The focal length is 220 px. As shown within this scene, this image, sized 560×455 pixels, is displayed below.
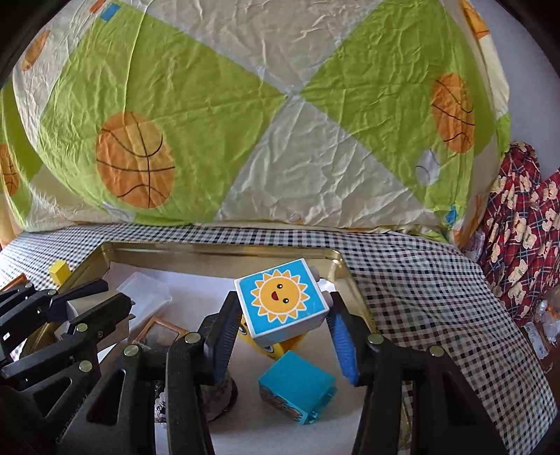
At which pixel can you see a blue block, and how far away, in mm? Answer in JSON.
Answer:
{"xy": [298, 389], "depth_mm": 105}

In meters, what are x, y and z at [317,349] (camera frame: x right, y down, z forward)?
(0.030, 0.091, 0.164)

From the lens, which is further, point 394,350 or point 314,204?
point 314,204

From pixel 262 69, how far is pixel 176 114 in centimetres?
12.9

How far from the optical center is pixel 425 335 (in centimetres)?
17.6

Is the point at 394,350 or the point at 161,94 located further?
the point at 161,94

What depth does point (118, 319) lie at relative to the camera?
4.00 inches

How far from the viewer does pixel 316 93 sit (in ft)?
0.781

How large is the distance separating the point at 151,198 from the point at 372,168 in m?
0.344

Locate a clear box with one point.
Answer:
(144, 298)

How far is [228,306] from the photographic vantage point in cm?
9.9

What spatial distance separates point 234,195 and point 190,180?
6.9 centimetres

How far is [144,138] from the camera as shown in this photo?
237 mm

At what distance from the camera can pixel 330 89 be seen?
0.235m

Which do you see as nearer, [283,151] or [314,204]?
[283,151]

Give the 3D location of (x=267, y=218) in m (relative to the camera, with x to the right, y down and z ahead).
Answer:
(-0.024, -0.035, 0.336)

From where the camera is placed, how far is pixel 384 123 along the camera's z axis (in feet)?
0.858

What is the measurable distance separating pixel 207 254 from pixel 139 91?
259mm

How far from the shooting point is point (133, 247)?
210 mm
